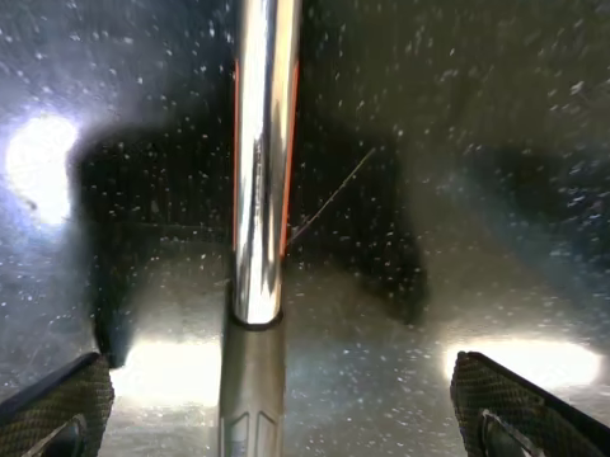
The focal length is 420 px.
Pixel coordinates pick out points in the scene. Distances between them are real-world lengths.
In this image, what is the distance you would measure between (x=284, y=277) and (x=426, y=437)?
0.237 ft

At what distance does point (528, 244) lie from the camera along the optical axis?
0.331ft

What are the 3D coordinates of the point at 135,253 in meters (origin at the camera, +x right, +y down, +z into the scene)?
(-0.038, 0.006, 0.091)

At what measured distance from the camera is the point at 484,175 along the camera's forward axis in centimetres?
9.2

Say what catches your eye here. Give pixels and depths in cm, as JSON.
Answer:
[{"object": "hammer", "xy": [264, 165], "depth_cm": 8.0}]

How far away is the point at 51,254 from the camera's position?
88mm

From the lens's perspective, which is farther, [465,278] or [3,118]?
[465,278]

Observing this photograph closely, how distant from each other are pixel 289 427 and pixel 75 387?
6.2 cm

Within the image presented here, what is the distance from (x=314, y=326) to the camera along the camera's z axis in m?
0.103

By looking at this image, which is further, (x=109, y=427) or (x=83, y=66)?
(x=109, y=427)

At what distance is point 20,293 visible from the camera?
9.1cm

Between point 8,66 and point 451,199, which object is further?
point 451,199

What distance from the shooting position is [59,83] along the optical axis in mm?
74

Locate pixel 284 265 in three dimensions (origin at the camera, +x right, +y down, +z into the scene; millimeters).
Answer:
(-5, 9, 95)

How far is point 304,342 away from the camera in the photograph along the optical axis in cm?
10.4

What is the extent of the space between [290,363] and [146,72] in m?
0.076

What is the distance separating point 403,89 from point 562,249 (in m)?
0.058

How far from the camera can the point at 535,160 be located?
0.301 feet
